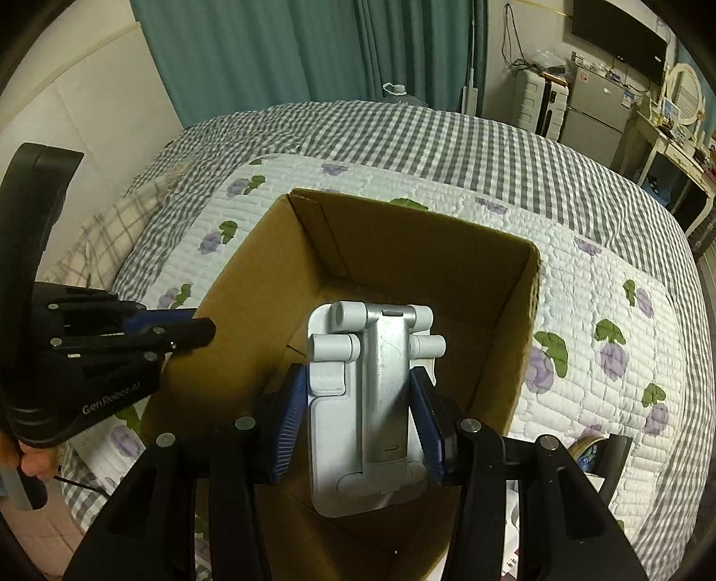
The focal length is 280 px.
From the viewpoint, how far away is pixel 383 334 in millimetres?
114

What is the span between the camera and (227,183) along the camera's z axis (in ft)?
1.255

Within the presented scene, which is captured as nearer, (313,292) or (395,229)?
(395,229)

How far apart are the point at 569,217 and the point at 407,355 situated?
365mm

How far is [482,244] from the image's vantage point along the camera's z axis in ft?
0.505

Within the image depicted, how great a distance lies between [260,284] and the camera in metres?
0.198

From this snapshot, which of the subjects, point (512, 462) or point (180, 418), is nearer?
point (512, 462)

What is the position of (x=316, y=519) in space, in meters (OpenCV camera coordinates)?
(-0.033, 0.178, 0.164)

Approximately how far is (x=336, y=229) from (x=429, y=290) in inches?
3.50

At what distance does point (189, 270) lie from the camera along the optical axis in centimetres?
30.1

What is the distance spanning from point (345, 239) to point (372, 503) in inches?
7.11

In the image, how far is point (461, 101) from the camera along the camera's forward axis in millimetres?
1176

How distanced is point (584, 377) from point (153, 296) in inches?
20.18

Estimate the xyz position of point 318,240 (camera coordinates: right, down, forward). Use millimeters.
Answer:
(-33, -49, 226)

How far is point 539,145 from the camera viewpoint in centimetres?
39.1

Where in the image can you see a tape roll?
(586, 447)

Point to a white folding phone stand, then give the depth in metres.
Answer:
(369, 402), 0.108 metres

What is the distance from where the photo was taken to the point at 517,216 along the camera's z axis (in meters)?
0.300

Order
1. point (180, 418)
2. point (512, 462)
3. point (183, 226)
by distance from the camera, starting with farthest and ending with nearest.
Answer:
point (183, 226) > point (180, 418) > point (512, 462)
